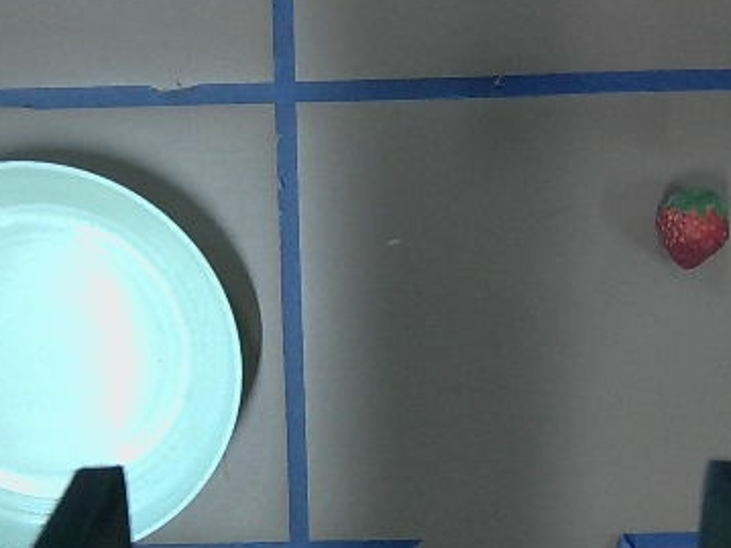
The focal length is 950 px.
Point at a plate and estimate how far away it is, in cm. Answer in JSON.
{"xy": [31, 326], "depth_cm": 46.6}
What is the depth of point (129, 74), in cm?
44.4
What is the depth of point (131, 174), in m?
0.454
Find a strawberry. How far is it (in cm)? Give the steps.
Pixel: (691, 223)
Edge pixels: (671, 194), (714, 251)
Size in pixels = √((714 - 671)² + (251 - 194)²) = 71 px
Real size ≈ 3.2 cm
Distance from the camera = focal length · real size / size in pixels = 950 · 3.2 / 71 = 42.8 cm
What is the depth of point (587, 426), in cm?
48.2
